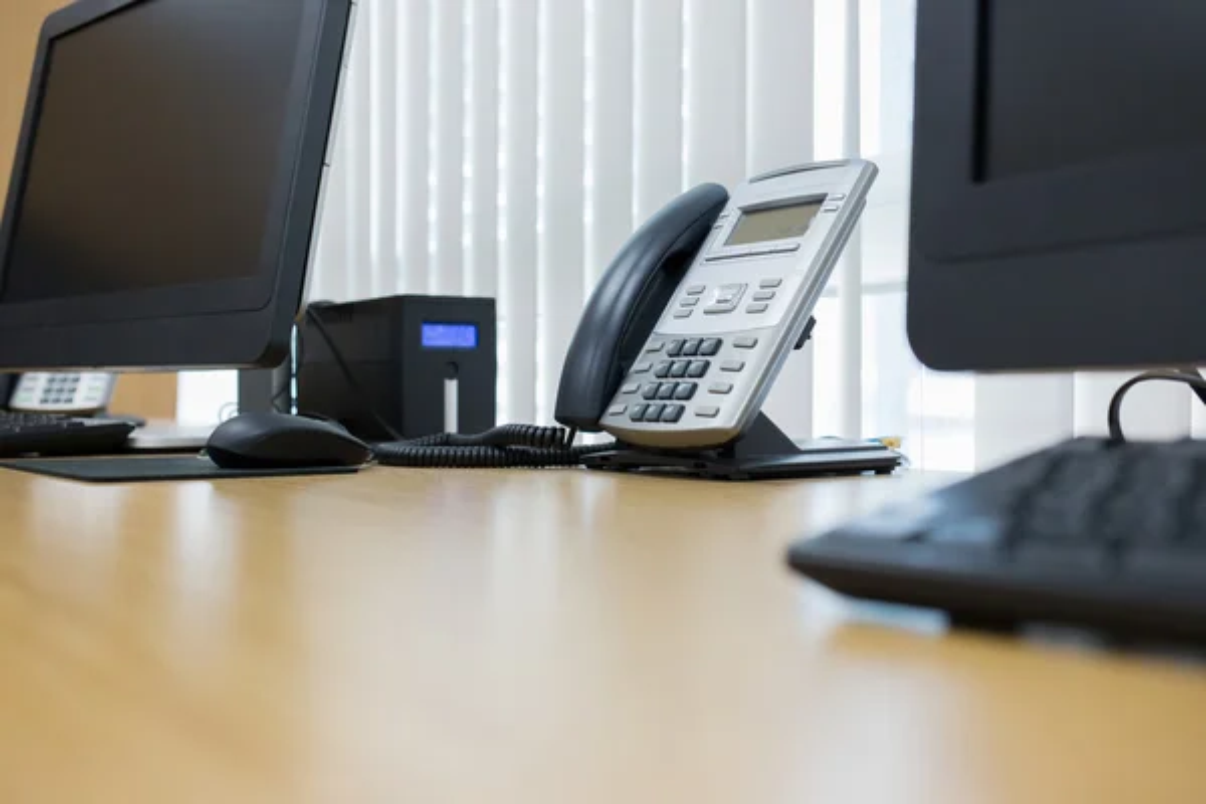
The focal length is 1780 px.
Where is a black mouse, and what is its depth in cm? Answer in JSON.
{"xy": [284, 443], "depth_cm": 112.2}
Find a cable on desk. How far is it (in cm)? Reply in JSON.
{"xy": [491, 449], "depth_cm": 123.2}
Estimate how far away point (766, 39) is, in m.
1.658
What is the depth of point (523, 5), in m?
1.965
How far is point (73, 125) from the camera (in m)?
1.394
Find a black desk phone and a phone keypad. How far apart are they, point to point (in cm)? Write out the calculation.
Black desk phone: pixel (696, 340), depth ≈ 116.3 cm
Phone keypad: pixel (682, 380), depth ≈ 114.7 cm
Gap across the image ≈ 2.8 cm
Depth gap = 116.3 - 114.7 = 1.6 cm
Total distance = √(gap across the image² + depth gap²) = √(2.8² + 1.6²) = 3.2 cm
